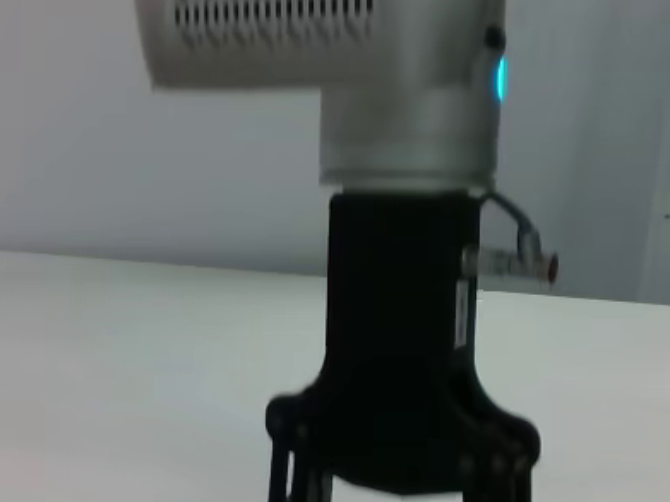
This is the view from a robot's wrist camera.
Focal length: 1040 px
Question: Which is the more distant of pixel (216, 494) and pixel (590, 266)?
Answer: pixel (590, 266)

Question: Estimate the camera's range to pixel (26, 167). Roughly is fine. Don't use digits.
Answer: eighty-one centimetres

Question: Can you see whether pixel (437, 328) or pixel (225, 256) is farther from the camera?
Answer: pixel (225, 256)

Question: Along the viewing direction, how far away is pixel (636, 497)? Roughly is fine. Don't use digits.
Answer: fifty centimetres

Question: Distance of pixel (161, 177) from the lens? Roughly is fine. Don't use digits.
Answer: eighty-one centimetres

